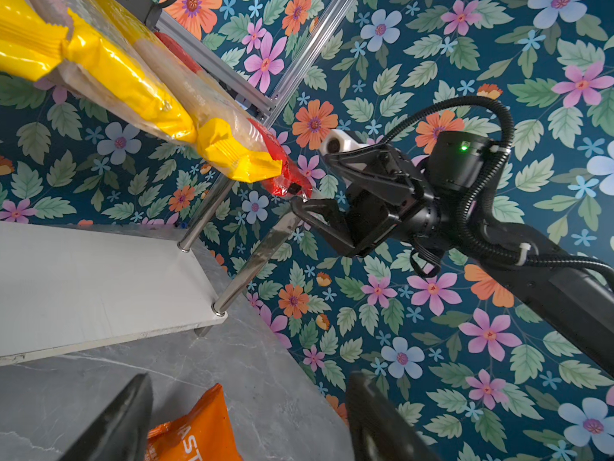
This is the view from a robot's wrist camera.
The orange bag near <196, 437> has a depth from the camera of 341 millimeters.
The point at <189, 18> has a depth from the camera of 452 millimeters.
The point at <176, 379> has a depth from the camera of 457 millimeters.
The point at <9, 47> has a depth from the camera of 88 millimeters.
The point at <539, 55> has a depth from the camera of 632 millimeters.
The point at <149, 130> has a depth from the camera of 156 millimeters.
